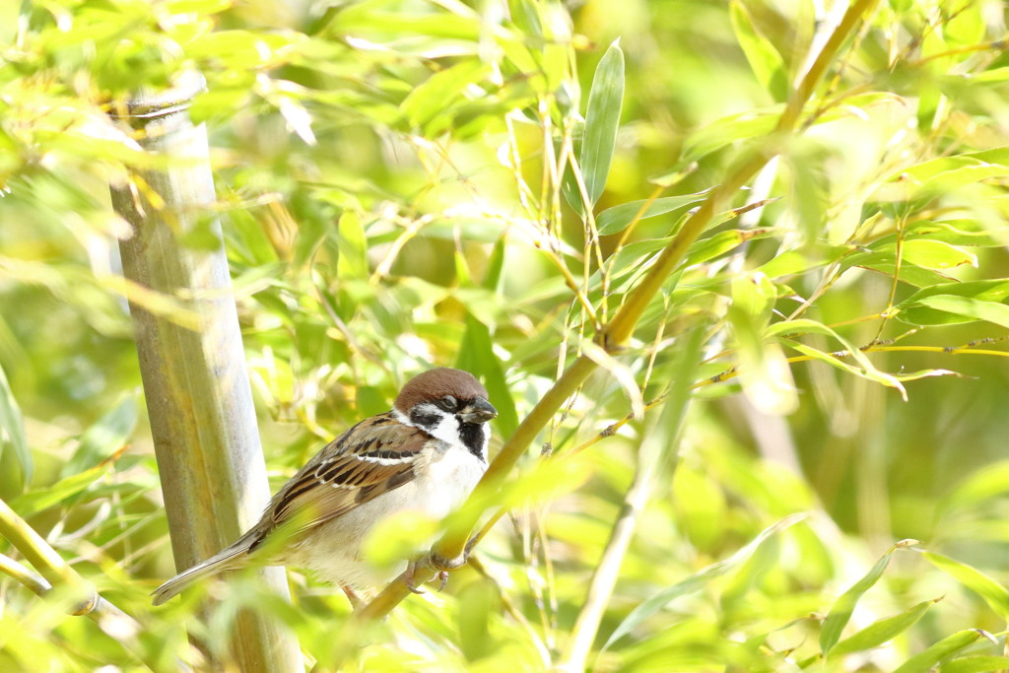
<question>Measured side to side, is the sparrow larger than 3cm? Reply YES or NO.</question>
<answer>YES</answer>
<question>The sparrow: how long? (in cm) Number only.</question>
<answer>14.0</answer>
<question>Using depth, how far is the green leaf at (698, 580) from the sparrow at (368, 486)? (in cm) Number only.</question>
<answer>17.4</answer>
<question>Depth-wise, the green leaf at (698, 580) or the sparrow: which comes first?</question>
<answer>green leaf</answer>
